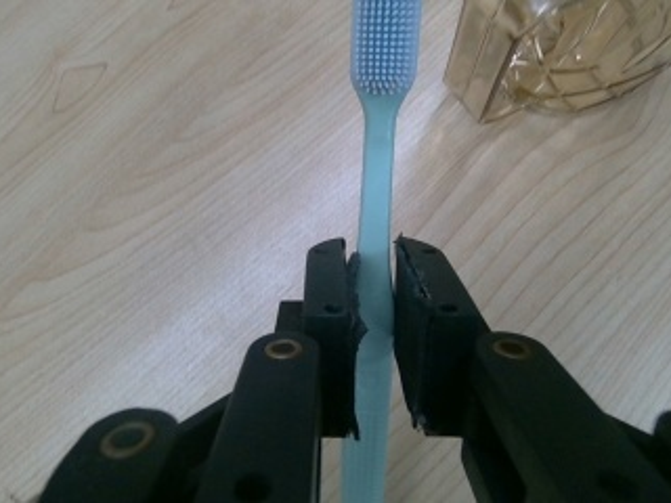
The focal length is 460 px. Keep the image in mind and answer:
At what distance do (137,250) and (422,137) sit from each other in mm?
129

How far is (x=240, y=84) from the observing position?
0.197m

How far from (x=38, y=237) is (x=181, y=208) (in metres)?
0.063

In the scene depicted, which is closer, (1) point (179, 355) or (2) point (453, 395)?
(2) point (453, 395)

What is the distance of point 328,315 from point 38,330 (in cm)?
16.5

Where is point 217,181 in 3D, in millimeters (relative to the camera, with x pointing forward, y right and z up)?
(192, -50, 30)

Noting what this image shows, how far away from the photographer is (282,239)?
0.616ft

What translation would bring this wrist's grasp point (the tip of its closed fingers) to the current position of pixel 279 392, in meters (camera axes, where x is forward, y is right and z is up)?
(-0.052, -0.015, -0.012)

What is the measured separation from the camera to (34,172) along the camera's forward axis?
0.638 ft

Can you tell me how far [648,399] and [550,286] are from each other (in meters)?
0.056

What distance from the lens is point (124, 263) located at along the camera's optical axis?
0.188 metres

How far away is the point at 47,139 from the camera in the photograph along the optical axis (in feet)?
0.644

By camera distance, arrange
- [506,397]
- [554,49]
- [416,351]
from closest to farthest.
[506,397], [416,351], [554,49]

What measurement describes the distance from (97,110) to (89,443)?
183 mm

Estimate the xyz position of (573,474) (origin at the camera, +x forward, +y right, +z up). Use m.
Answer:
(0.049, 0.026, -0.024)

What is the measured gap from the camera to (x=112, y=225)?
19.1cm

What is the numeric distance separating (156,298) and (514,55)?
0.509 ft

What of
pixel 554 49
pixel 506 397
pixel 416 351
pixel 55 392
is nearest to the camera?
pixel 506 397

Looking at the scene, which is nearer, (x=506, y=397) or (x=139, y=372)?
(x=506, y=397)

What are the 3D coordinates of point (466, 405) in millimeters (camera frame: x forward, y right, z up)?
(78, 22, -26)

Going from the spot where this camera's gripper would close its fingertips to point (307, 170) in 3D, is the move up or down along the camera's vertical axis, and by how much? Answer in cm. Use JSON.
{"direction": "up", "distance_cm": 4.1}

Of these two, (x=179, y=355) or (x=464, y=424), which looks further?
(x=179, y=355)

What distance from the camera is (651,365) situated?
0.581ft

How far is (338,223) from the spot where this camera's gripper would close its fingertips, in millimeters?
77

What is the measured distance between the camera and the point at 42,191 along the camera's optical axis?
193 mm

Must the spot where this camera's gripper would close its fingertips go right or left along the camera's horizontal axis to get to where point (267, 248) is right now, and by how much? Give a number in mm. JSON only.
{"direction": "left", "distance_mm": 35}

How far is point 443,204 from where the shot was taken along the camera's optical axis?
18.8 cm
